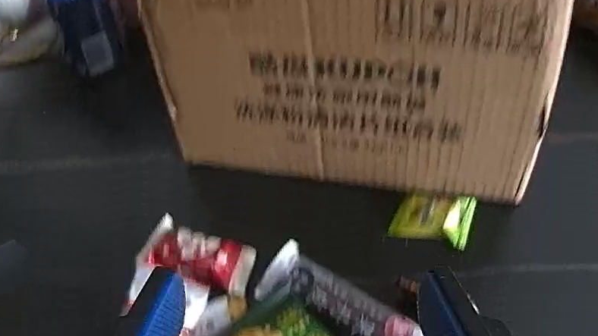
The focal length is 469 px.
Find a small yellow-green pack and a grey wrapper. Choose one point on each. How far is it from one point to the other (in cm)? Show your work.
Small yellow-green pack: at (436, 219), depth ≈ 25.8 cm
Grey wrapper: at (356, 309), depth ≈ 21.4 cm
Offset in the image plane ≈ 6.2 cm
Depth offset = 25.8 − 21.4 = 4.4 cm
Distance = √(offset in the image plane² + depth offset²) = √(6.2² + 4.4²) = 7.6 cm
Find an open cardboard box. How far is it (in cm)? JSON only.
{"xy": [362, 51], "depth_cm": 23.1}
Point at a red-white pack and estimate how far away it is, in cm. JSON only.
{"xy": [196, 256], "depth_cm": 24.5}
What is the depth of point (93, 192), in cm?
31.9
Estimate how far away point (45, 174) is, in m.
0.339
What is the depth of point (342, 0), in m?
0.215
